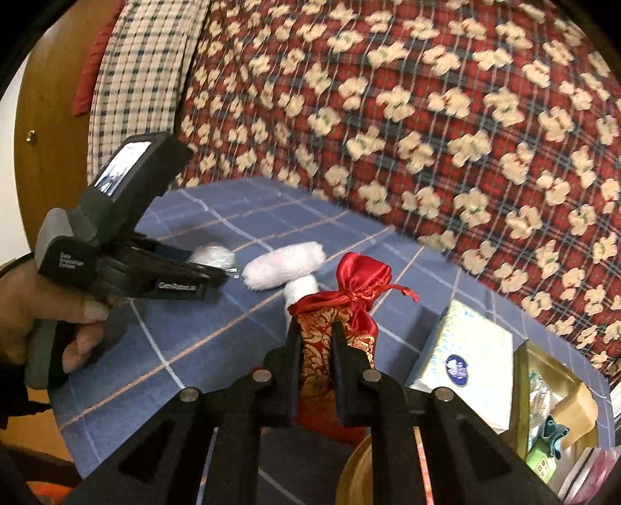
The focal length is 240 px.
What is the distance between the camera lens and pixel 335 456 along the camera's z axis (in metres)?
0.126

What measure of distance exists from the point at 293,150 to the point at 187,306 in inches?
18.60

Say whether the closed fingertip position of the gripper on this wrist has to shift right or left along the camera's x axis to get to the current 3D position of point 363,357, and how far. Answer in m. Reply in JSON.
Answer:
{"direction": "right", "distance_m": 0.020}

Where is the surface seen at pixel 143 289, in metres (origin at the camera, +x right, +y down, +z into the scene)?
(-0.097, 0.012, 0.111)

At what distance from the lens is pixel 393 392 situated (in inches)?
2.63

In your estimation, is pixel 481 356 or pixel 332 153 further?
pixel 332 153

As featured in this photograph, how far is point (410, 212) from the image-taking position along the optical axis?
0.435 m

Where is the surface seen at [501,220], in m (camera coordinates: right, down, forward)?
(0.344, -0.086, 0.331)

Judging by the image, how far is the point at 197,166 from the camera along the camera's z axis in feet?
2.460

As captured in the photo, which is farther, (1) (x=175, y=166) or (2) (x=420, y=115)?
(2) (x=420, y=115)

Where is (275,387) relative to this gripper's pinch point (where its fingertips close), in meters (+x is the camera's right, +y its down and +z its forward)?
(-0.014, 0.004, -0.056)

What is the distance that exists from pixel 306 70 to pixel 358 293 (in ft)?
1.759

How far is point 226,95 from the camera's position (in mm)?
592

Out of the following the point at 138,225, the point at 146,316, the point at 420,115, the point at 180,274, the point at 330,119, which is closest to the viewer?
the point at 180,274

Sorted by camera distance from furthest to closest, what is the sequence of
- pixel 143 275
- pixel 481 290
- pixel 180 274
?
pixel 481 290 > pixel 180 274 > pixel 143 275

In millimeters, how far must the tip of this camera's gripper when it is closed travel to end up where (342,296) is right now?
26

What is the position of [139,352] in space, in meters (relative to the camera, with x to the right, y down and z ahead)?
(-0.143, 0.070, 0.149)

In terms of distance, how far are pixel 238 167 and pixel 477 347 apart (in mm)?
749

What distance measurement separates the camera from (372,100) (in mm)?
365

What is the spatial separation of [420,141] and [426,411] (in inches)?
16.97

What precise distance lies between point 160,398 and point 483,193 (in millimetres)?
514

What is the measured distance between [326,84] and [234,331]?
49.9cm

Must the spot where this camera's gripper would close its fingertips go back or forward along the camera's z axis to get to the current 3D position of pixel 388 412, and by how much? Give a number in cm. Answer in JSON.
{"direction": "back", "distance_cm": 7.2}

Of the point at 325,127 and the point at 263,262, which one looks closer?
the point at 263,262

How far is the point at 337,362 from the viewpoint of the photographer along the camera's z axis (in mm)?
89

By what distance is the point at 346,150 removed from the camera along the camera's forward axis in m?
0.449

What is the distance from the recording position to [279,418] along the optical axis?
62 millimetres
